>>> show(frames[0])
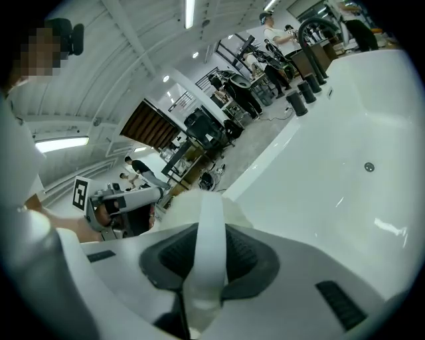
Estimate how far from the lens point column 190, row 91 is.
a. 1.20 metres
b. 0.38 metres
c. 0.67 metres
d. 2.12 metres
d
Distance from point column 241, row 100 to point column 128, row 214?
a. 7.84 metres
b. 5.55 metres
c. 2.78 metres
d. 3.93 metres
c
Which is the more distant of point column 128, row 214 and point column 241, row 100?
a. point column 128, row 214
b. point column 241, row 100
b
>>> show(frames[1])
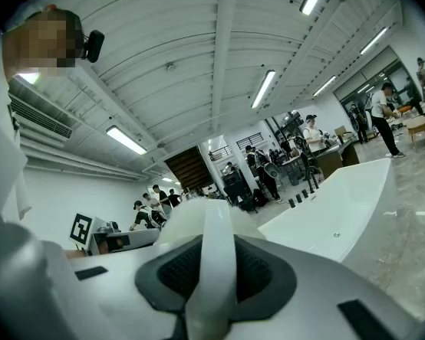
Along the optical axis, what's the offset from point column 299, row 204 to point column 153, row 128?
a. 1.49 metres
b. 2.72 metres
a
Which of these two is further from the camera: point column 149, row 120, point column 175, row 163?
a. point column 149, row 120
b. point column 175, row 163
b
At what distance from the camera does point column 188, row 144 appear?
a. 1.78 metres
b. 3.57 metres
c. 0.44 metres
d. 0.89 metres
b
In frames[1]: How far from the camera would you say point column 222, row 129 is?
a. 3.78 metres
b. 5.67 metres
a
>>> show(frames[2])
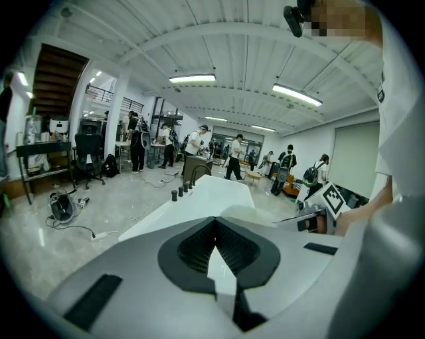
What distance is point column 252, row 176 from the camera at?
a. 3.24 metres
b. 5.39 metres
a
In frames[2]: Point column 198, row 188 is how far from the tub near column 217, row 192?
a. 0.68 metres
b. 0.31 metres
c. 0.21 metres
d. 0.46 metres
d
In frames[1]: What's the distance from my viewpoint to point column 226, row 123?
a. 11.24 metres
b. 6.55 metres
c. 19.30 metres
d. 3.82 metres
d
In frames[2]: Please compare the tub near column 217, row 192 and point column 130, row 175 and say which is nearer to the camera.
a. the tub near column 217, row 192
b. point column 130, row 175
a
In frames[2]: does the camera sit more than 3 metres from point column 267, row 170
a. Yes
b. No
a
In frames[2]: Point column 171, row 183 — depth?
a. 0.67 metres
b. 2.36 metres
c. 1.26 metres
b
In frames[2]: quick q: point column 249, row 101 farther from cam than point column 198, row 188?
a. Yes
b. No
a
